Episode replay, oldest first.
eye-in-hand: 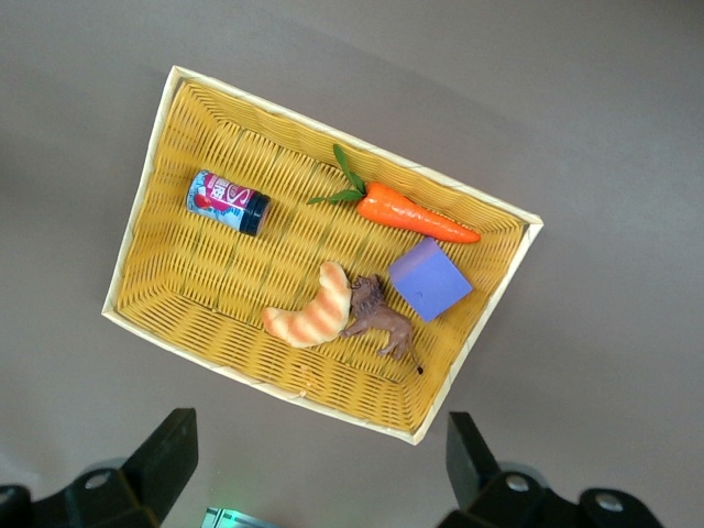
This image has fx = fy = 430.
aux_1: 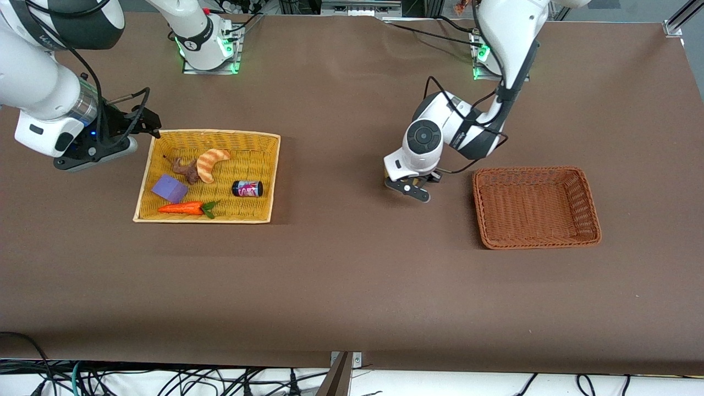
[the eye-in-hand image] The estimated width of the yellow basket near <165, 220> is 38.0 centimetres.
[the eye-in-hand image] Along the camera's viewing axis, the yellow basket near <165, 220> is 47.4 centimetres out.
